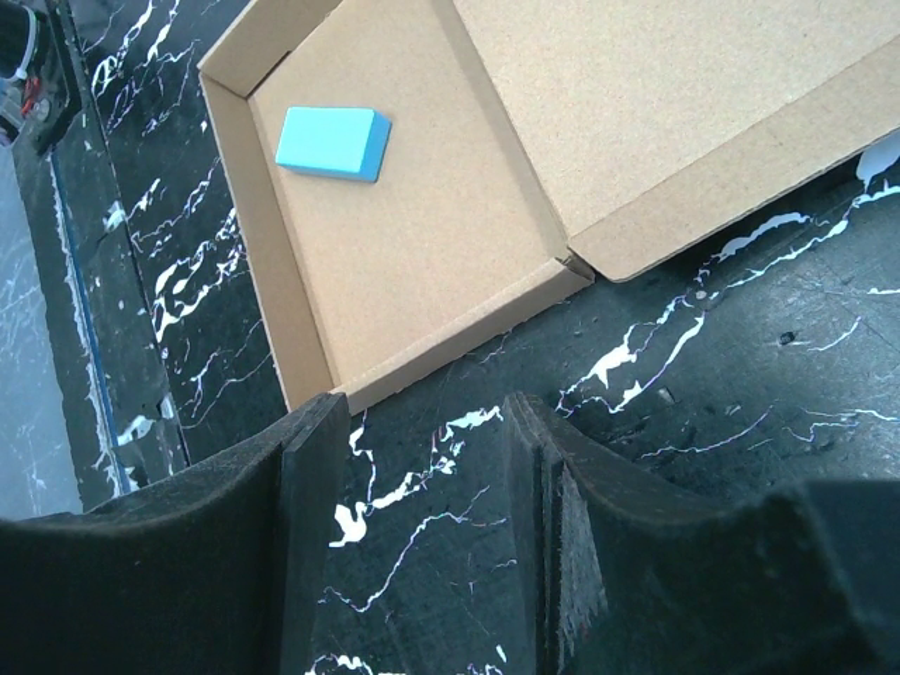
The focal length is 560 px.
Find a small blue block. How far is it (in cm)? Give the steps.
Location: (326, 141)
Edges: (328, 176), (337, 108)
Size in pixels = √((337 - 328)² + (176 - 108)²) = 69 px
Actual size ≈ 3.1 cm
Depth = focal length · actual size / size in pixels = 560 · 3.1 / 69 = 25.2 cm
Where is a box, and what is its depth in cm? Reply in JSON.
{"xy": [577, 137], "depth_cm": 17.0}
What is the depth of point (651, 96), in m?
0.16
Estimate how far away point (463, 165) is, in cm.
23.0
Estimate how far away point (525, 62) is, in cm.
18.3
